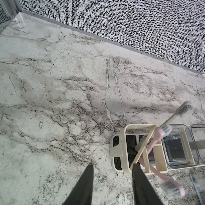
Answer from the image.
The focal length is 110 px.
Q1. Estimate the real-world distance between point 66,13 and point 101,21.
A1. Best guess: 13.0 centimetres.

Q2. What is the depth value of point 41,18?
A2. 45.0 centimetres.

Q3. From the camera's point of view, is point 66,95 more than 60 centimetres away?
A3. No

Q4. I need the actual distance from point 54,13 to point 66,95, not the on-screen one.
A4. My estimate is 33.0 centimetres.

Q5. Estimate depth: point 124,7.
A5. About 39.0 centimetres from the camera.

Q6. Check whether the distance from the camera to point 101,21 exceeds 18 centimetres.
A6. Yes

